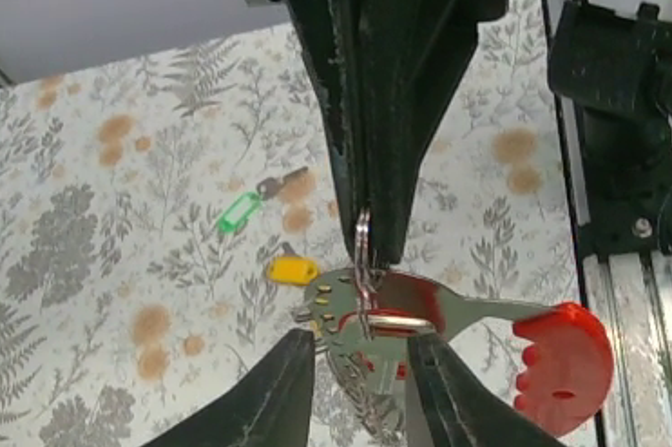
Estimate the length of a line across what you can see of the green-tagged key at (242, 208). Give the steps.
Physical size ~ 5.0 cm
Edge pixels: (220, 231), (257, 194)
Size in the image = sqrt((257 - 220)**2 + (231 - 194)**2) = 52 px
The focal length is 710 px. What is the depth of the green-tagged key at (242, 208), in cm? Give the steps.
Depth = focal length * physical size / size in the image = 710 * 5.0 / 52 = 68.3 cm
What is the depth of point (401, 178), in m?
0.165
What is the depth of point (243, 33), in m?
0.816
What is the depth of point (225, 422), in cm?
9.2
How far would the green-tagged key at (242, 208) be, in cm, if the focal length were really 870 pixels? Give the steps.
Depth = focal length * physical size / size in the image = 870 * 5.0 / 52 = 83.7 cm
